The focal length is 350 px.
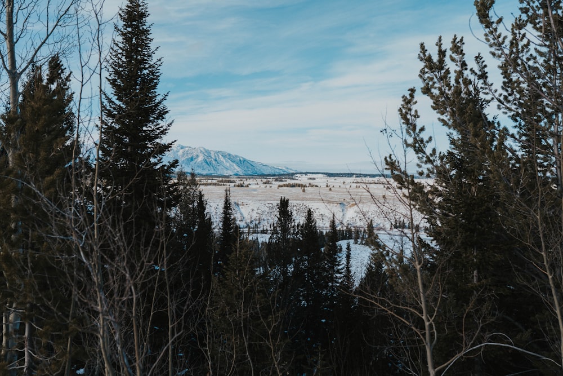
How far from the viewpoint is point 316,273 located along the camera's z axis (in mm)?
34062

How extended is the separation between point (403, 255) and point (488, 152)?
412 centimetres

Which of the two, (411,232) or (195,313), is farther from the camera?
(195,313)

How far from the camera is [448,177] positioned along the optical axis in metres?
13.2

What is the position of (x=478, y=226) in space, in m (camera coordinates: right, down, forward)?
(7.12, 1.39, 12.57)

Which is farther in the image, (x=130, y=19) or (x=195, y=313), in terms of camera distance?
(x=195, y=313)

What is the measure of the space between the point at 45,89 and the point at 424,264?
13484mm

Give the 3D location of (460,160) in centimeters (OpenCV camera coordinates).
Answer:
(730, -110, 1418)

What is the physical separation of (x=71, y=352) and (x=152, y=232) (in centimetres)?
712

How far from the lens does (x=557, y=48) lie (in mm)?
6668

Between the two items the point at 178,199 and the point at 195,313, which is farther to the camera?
the point at 195,313

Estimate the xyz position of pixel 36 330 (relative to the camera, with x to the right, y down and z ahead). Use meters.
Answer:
(-6.67, 3.87, 9.48)

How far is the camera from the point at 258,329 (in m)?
16.8

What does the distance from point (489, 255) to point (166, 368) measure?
16.5 m

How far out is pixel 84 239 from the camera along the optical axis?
429 cm

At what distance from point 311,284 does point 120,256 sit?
3015 centimetres

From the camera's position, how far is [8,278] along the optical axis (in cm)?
832

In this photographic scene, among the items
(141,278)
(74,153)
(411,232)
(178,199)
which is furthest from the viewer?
(178,199)

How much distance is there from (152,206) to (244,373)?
931cm

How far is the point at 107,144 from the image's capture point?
41.8ft

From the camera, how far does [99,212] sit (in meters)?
5.12

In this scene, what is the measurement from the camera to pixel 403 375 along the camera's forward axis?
24.6 m

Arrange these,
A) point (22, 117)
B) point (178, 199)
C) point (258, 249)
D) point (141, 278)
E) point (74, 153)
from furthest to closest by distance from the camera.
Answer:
point (258, 249)
point (178, 199)
point (22, 117)
point (141, 278)
point (74, 153)
